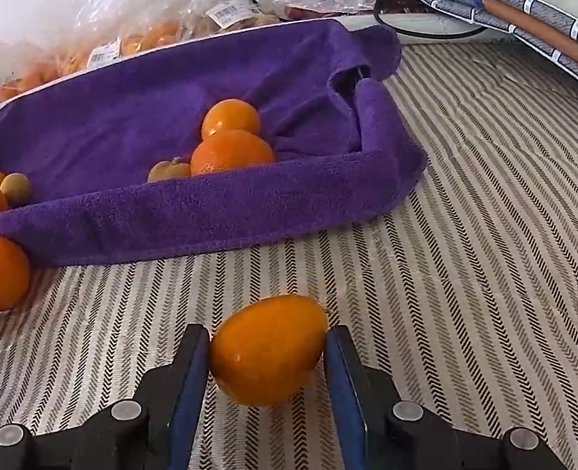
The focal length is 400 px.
the point at (543, 288) → the smooth yellow-orange fruit @ (267, 349) length: 118 mm
sensor-to-point at (188, 60) distance: 313 mm
the point at (221, 107) camera distance: 207 mm
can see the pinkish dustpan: no
